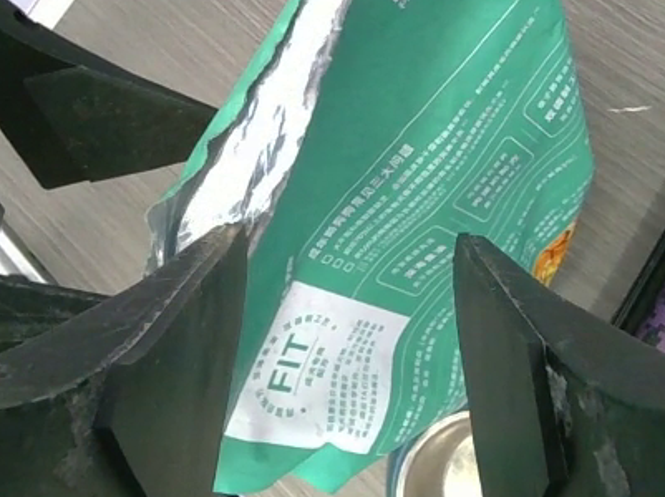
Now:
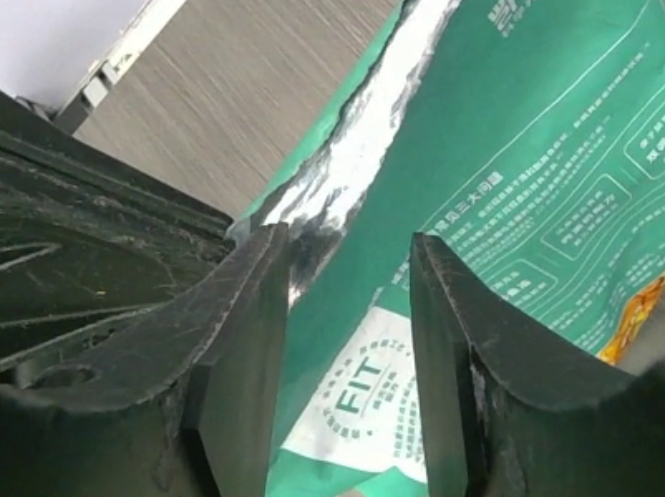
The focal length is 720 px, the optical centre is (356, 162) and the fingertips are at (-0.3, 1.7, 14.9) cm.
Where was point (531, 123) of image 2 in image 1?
[436, 93]
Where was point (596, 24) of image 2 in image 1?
out of view
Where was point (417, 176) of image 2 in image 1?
[332, 152]
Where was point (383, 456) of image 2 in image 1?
[317, 431]
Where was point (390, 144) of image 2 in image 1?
[308, 124]
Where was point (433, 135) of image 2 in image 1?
[345, 110]
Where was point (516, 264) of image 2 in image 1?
[431, 231]
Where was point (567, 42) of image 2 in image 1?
[463, 10]
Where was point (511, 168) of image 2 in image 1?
[421, 138]
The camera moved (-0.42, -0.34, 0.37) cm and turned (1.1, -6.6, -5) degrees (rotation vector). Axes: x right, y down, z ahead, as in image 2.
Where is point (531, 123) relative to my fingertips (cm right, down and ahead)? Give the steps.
In image 1: (436, 93)
Lens distortion: small
Without the rotation = (436, 93) rotated by (-1.1, 6.6, 5) degrees = (526, 117)
Shift in y = 117 - 123 = -6 px, too small to triangulate
Depth by eye: about 18.9 cm
Right of the camera = (x - centre x) * depth / focal length = (531 - 356) * 18.9 / 720 = 4.6 cm
Down from the camera = (y - centre y) * depth / focal length = (123 - 162) * 18.9 / 720 = -1.0 cm
Offset = (right, down, depth) - fingertips = (4.6, -1.0, 18.9) - (-0.3, 1.7, 14.9) = (4.9, -2.7, 4.0) cm
If I closed now, would that point be between the fingertips? no
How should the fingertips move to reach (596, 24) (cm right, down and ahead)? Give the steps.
In image 1: out of view, so can't triangulate
Depth by eye: about 18.5 cm
Right of the camera = (x - centre x) * depth / focal length = (596 - 356) * 18.5 / 720 = 6.2 cm
Down from the camera = (y - centre y) * depth / focal length = (24 - 162) * 18.5 / 720 = -3.5 cm
Offset = (right, down, depth) - fingertips = (6.2, -3.5, 18.5) - (-0.3, 1.7, 14.9) = (6.5, -5.2, 3.6) cm
If I closed now, would that point be between the fingertips? no
